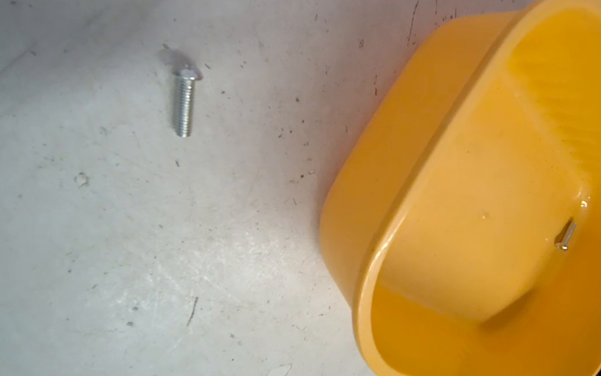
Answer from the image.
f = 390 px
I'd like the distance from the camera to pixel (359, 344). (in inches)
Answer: I'd estimate 5.4 in.
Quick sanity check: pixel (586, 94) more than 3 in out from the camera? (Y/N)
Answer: Y
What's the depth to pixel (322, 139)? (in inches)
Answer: Close to 7.1 in.
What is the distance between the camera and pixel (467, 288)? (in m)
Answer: It's 0.250 m away.
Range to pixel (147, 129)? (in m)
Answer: Roughly 0.156 m from the viewpoint.
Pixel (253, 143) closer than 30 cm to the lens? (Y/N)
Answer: Y
